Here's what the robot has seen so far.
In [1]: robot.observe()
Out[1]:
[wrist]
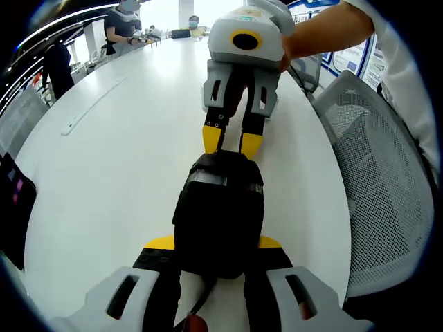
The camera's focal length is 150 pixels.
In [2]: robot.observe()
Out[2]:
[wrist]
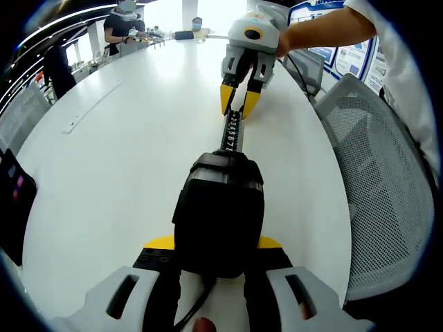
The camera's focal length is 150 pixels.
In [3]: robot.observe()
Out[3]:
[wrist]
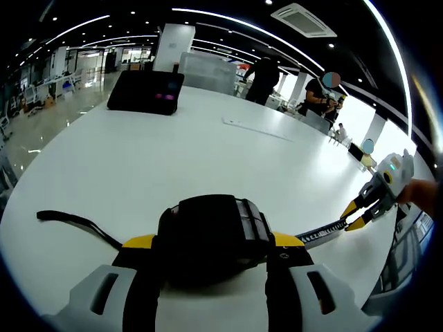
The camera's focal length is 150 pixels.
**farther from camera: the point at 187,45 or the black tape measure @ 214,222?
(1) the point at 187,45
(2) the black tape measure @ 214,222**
(1) the point at 187,45

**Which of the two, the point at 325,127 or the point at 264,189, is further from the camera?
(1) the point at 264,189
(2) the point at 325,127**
(2) the point at 325,127

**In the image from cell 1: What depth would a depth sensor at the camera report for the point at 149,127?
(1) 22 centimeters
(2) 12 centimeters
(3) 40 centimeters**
(1) 22 centimeters

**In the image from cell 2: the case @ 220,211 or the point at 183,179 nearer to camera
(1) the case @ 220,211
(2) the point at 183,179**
(1) the case @ 220,211

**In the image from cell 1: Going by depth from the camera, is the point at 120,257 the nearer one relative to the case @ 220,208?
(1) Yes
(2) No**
(2) No

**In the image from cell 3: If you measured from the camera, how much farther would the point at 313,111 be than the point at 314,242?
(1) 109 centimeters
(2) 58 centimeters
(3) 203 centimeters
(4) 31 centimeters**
(1) 109 centimeters

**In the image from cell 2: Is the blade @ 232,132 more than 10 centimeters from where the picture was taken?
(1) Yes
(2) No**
(1) Yes

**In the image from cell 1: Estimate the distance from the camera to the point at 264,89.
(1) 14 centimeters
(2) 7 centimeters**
(1) 14 centimeters

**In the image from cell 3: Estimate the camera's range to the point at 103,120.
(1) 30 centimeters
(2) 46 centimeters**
(1) 30 centimeters

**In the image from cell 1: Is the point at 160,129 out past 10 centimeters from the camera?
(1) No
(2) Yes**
(2) Yes

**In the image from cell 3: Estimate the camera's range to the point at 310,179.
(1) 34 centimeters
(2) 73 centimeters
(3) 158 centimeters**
(1) 34 centimeters

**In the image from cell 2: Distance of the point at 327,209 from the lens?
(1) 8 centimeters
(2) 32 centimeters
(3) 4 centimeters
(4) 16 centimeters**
(4) 16 centimeters

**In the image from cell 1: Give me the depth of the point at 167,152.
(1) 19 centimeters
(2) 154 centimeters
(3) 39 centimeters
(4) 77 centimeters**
(1) 19 centimeters

